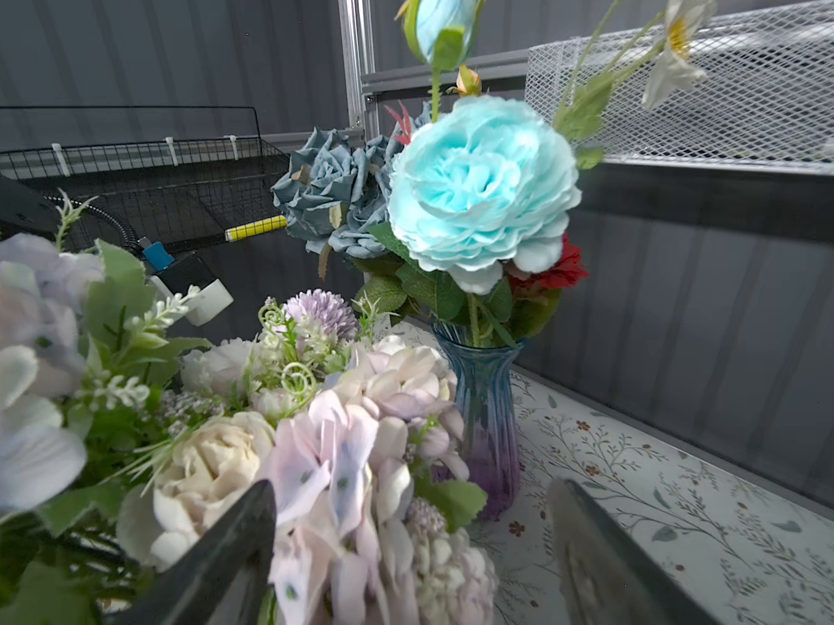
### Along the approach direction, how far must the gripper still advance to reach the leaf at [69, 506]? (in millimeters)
5 millimeters

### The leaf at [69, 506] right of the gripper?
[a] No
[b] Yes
a

